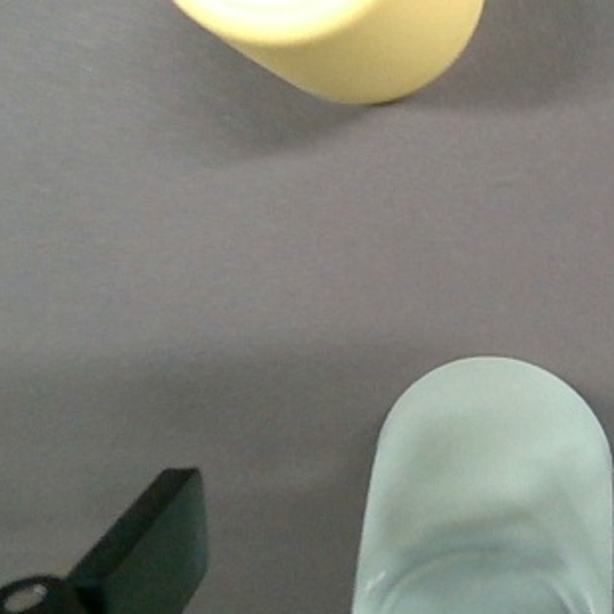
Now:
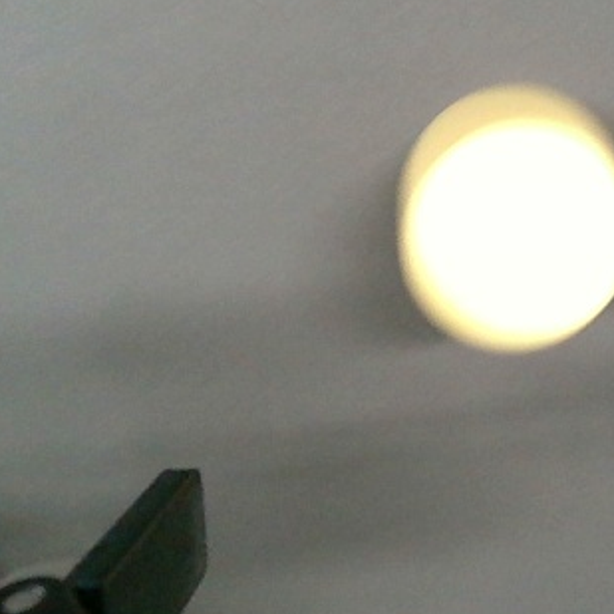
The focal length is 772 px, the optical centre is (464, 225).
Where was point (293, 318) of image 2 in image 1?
[89, 135]
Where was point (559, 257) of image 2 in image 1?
out of view
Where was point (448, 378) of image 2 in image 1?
[273, 211]
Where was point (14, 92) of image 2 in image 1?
out of view
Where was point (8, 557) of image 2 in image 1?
out of view
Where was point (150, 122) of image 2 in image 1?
out of view
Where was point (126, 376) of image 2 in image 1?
out of view
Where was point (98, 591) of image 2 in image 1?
on the gripper
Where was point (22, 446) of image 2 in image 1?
out of view
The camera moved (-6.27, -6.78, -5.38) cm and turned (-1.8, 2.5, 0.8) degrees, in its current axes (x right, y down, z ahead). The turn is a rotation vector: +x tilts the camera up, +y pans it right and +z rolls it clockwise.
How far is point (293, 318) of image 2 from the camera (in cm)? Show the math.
Match in image 1: (89, 135)
Lens distortion: small
Corrected for the turn = (89, 135) rotated by (1.8, -2.5, -0.8) degrees = (43, 114)
Parallax in x = 43 - 293 = -250 px
Pixels from centre = 43 - 464 = -421 px
Depth = (focal length * move right - pixels from centre * move ahead) / parallax = (772 * (-6.27) - (-421) * (-5.38)) / (-250) = (-4840.44 - 2264.98) / (-250) = -7105.42 / (-250) = 28.4 cm
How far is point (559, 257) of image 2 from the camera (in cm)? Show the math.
Match in image 1: out of view, so can't triangulate
Depth by eye ~ 19.2 cm
